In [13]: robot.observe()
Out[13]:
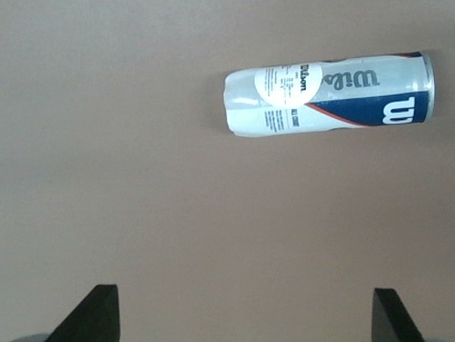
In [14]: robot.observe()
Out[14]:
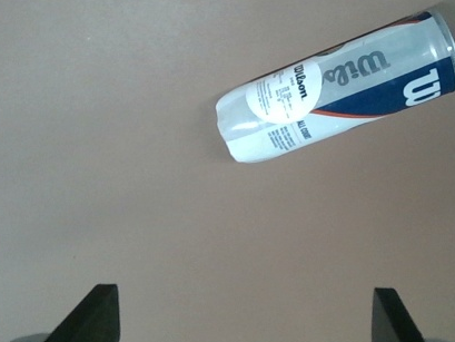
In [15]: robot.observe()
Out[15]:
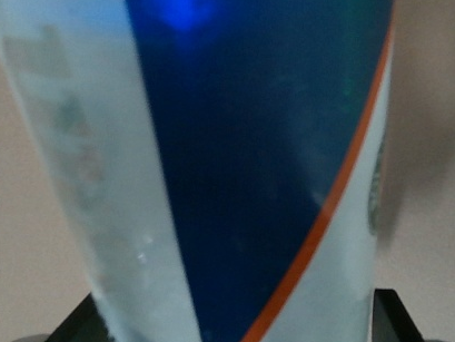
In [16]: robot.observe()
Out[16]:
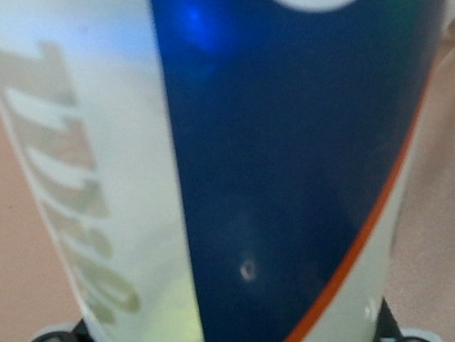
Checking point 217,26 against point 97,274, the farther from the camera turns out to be point 97,274.
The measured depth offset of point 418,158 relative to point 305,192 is 19.1 centimetres.
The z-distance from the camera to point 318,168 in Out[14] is 46.0 centimetres.
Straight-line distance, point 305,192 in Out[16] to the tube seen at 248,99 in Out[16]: 1.8 centimetres.
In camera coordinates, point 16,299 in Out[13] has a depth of 68.0 centimetres.
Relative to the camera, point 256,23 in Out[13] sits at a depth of 47.8 centimetres.
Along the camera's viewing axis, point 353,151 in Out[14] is 44.5 centimetres out.
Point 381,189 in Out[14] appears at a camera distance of 45.8 centimetres.
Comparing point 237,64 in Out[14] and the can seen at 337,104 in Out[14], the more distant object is point 237,64 in Out[14].
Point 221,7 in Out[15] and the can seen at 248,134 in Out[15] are 1.8 centimetres apart.
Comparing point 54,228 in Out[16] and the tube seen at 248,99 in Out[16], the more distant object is point 54,228 in Out[16].
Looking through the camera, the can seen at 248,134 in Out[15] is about 6.3 centimetres away.
